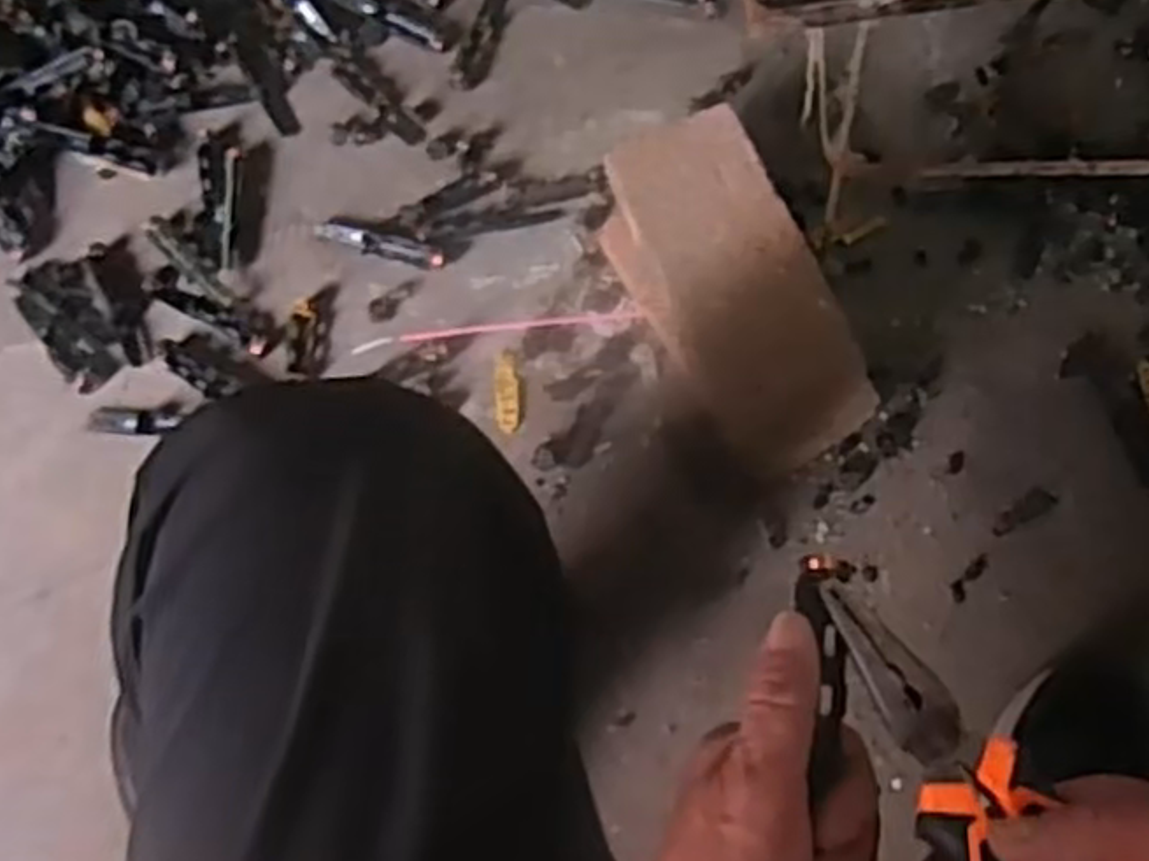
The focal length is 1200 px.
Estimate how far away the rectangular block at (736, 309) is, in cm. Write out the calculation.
Endpoints: (642, 133), (818, 457)
Real size ≈ 25.9 cm
Size in pixels = √((818 - 642)² + (457 - 133)²) = 369 px
Distance = focal length × real size / size in pixels = 1200 × 25.9 / 369 = 84.2 cm
